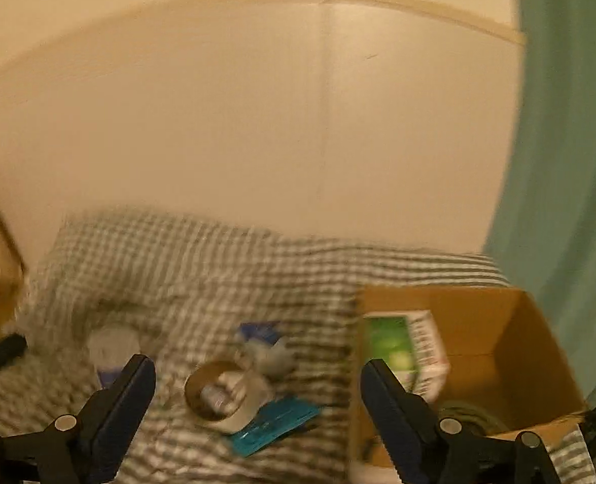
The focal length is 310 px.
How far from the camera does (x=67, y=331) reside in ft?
1.237

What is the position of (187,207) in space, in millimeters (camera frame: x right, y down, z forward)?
(-195, -65, 537)

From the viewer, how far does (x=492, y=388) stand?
30.0 centimetres

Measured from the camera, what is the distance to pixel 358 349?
0.295m

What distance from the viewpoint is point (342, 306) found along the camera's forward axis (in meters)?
0.416

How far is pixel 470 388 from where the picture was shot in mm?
305

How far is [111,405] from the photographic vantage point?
0.066 meters

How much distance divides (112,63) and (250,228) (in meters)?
0.391

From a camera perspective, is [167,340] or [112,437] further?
[167,340]

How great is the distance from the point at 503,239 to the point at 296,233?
0.410 m

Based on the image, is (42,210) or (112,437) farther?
(42,210)

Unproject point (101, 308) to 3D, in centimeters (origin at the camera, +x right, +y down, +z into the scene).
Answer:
(-30.2, 9.7, 40.8)

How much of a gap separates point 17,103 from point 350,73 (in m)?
0.670

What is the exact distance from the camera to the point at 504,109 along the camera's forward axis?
0.391 meters

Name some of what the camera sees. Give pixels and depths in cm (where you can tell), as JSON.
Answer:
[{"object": "teal curtain", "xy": [589, 164]}, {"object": "open cardboard box", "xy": [513, 322], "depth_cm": 31.1}, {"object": "flat teal packet", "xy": [275, 423], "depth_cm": 26.7}, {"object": "green-and-white carton", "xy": [404, 352], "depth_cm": 27.3}]

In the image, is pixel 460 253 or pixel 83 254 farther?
pixel 460 253

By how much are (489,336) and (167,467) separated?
1.290 feet

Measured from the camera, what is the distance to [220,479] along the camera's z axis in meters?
0.202
